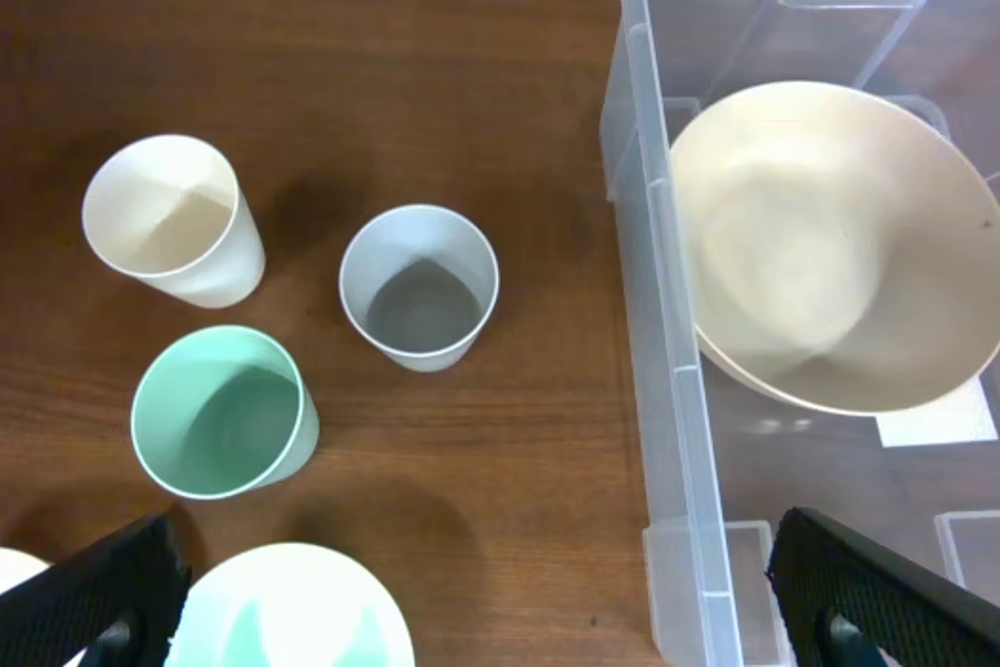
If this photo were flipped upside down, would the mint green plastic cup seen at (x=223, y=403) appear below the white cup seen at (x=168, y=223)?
no
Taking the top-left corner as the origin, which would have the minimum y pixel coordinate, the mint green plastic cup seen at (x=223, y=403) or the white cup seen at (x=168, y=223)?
the white cup
